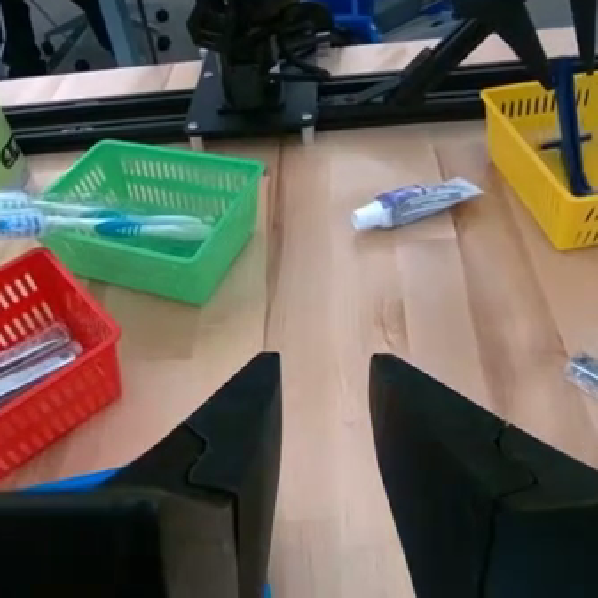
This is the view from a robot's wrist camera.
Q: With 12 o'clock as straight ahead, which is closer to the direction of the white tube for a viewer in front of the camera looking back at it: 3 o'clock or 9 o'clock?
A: 9 o'clock
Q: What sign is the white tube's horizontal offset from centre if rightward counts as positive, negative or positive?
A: positive
